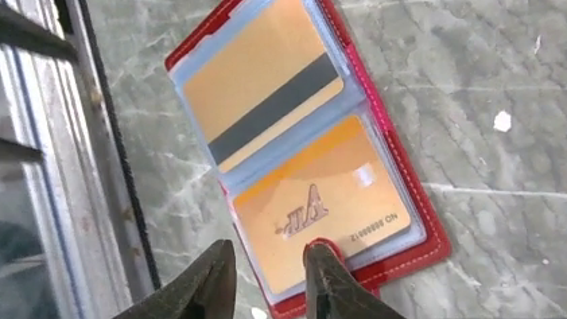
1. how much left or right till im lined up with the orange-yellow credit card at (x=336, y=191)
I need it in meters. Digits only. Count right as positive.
0.023
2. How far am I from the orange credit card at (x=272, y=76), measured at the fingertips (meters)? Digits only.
0.123
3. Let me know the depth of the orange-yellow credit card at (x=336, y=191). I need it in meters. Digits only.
0.238
